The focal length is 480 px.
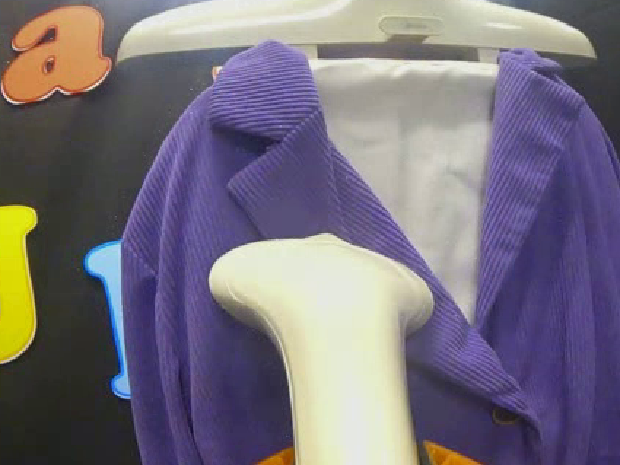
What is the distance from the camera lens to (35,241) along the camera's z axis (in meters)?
0.76

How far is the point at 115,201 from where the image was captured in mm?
809

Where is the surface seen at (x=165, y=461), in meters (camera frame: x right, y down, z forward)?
(-0.093, 0.159, 0.253)

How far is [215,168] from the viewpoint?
0.26 meters

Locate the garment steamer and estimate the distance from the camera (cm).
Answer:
(352, 456), 11.0 cm

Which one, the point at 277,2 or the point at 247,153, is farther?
the point at 277,2

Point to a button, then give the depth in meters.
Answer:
[505,416], 0.258 meters

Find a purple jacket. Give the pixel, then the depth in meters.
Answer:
(571, 311), 0.271 meters

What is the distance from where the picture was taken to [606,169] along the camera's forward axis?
302 millimetres

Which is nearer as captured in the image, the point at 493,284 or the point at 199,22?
the point at 493,284

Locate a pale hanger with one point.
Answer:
(359, 12)

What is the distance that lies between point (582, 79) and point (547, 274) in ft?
2.46

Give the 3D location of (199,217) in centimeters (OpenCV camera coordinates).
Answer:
(-6.0, -0.9, 25.2)

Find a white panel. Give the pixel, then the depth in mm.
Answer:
(425, 150), 286 mm

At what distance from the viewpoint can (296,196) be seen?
0.24 meters

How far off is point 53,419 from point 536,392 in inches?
31.60

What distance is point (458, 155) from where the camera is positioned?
0.945ft

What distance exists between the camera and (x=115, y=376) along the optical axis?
0.76 meters

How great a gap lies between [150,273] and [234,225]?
59 mm

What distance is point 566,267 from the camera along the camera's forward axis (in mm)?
276

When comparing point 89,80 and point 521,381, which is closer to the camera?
point 521,381
